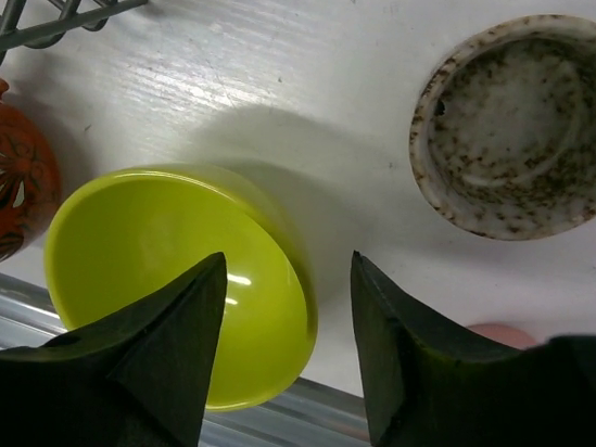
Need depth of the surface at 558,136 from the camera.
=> approximately 6.3 inches
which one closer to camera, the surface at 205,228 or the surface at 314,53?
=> the surface at 314,53
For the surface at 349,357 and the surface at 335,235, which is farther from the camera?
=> the surface at 349,357
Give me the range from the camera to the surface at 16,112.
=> approximately 7.6 inches
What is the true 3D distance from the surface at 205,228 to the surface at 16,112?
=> approximately 4.0 inches
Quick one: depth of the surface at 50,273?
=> approximately 6.6 inches
